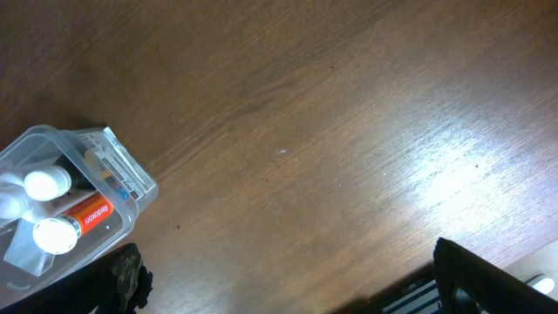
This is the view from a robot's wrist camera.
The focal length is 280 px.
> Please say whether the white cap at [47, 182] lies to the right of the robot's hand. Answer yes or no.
no
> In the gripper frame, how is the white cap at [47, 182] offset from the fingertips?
left by 207 mm, down by 56 mm and forward by 146 mm
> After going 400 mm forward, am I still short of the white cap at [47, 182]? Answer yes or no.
no
